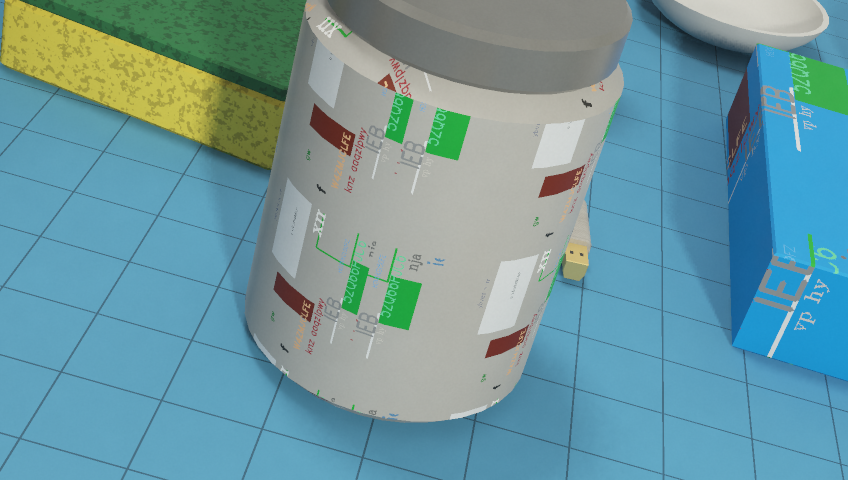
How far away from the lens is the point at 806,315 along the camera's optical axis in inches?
17.69

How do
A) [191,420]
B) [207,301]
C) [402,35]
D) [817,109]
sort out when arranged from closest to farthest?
[402,35] < [191,420] < [207,301] < [817,109]

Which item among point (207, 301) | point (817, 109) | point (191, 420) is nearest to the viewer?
point (191, 420)

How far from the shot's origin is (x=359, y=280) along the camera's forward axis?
35.7cm

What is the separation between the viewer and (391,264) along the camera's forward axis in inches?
13.86

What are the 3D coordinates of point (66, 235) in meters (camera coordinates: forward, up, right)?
(0.424, 0.001, -0.111)

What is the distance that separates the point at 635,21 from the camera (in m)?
0.68

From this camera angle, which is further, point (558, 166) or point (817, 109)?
point (817, 109)

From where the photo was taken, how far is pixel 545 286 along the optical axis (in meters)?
0.38

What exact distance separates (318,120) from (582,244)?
154 millimetres

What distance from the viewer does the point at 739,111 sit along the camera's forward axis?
582mm

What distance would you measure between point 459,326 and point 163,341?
0.294 feet

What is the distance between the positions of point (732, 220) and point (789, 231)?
0.234 ft

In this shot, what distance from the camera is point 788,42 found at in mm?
658

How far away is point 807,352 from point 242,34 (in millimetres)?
226

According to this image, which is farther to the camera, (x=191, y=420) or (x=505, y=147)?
(x=191, y=420)

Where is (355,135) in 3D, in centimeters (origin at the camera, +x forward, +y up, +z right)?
(34.0, 2.6, -1.7)

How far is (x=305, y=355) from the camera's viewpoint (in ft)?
1.24

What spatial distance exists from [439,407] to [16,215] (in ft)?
0.49

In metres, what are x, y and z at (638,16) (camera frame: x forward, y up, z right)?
(0.691, 0.113, 0.109)

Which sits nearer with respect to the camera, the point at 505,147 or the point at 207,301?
the point at 505,147

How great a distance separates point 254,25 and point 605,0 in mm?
180

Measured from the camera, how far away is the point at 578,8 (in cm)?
34.6
